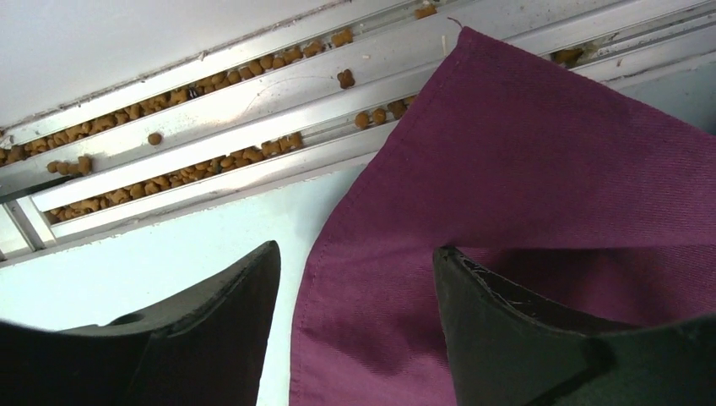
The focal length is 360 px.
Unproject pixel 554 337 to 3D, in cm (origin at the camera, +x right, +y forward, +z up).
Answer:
(3.0, 5.6, -2.1)

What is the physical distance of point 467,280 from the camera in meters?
0.100

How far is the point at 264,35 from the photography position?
181 millimetres

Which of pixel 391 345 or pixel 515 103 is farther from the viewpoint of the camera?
pixel 391 345

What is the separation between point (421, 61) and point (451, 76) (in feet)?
0.183

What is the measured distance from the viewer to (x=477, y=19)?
168mm

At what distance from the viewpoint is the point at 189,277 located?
18.0 centimetres

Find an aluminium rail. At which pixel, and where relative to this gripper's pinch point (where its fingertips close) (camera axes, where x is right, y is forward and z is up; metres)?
(211, 156), offset (-0.071, 0.028, 0.041)

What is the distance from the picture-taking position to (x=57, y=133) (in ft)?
0.693

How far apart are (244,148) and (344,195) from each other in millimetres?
58

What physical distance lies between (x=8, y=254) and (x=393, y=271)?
0.708ft

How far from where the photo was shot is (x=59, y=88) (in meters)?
0.201

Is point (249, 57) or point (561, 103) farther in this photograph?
point (249, 57)

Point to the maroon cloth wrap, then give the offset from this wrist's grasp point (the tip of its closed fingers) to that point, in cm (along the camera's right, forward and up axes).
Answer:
(549, 211), offset (7.0, -1.9, 1.5)

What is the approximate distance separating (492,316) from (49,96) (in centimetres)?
25.3

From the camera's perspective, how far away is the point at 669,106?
132 mm

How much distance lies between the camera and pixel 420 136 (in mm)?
135

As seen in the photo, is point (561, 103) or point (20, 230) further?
point (20, 230)

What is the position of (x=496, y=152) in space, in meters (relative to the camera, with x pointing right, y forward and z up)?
(0.049, 0.130, 0.019)
